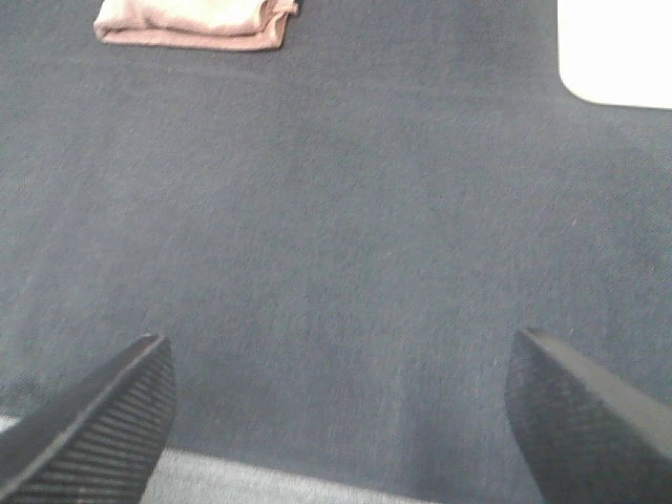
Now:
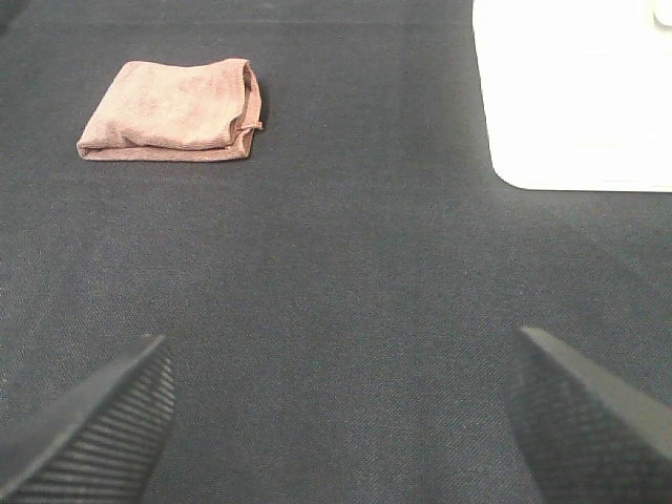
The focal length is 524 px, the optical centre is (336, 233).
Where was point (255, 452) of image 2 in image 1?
[276, 369]
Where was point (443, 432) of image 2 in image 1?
[470, 366]
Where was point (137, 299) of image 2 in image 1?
[159, 203]
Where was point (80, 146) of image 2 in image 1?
[97, 26]
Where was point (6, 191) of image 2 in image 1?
[23, 74]
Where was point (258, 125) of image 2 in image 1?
[293, 8]
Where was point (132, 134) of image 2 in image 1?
[154, 14]
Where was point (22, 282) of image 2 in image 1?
[43, 176]
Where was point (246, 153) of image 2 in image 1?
[278, 43]
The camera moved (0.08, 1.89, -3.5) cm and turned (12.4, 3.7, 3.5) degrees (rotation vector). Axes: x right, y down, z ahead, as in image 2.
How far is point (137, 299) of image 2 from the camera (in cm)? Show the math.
In image 1: (159, 203)
Lens distortion: small
Corrected for the turn = (159, 203) rotated by (-12.4, -3.7, -3.5) degrees = (120, 330)
Disparity in y = 330 − 299 = 31 px
Pixels from centre = 330 − 233 = 97 px
Depth = (focal length × move down − pixels from centre × move ahead) / disparity = (524 × 1.89 − 97 × (-3.5)) / 31 = (990.36 − (-339.5)) / 31 = 1329.86 / 31 = 42.9 cm
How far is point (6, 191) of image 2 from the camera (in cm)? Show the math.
In image 1: (23, 74)
Lens distortion: small
Corrected for the turn = (23, 74) rotated by (-12.4, -3.7, -3.5) degrees = (-18, 208)
Disparity in x = -18 − 6 = -24 px
Pixels from centre = -18 − 336 = -354 px
Depth = (focal length × move right − pixels from centre × move ahead) / disparity = (524 × 0.08 − (-354) × (-3.5)) / (-24) = (41.92 − 1239) / (-24) = -1197.08 / (-24) = 49.9 cm
